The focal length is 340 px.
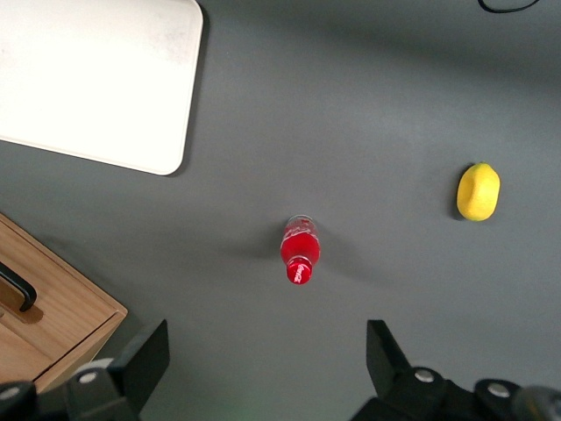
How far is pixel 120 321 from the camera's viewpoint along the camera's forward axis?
0.575 metres

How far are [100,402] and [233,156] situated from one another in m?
0.475

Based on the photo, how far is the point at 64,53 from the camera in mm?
523

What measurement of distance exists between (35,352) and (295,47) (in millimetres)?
547

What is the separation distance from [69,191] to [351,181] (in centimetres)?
47.1

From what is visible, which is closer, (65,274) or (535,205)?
(535,205)

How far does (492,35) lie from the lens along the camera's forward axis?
1.587 feet

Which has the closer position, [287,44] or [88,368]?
[88,368]

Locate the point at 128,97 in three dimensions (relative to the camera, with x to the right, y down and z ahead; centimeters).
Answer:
(-24.6, -17.8, 52.9)

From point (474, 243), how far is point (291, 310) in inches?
12.66

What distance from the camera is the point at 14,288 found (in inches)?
18.76

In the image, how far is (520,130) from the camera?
506mm

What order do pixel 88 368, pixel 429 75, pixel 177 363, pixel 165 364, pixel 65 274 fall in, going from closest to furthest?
pixel 88 368, pixel 165 364, pixel 429 75, pixel 65 274, pixel 177 363

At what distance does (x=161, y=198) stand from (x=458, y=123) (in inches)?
19.06

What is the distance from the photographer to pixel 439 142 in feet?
1.693

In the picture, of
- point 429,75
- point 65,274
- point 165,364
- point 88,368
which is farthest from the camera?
point 65,274

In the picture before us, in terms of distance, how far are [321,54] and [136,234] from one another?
0.418 m

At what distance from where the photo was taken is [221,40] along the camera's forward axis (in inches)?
19.91

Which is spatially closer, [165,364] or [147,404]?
[165,364]

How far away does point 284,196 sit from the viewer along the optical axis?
0.546m

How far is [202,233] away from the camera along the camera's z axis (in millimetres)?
567

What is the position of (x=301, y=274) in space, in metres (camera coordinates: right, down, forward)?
(0.019, 0.069, 0.372)

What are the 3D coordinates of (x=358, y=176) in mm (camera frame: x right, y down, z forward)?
(117, -54, 533)
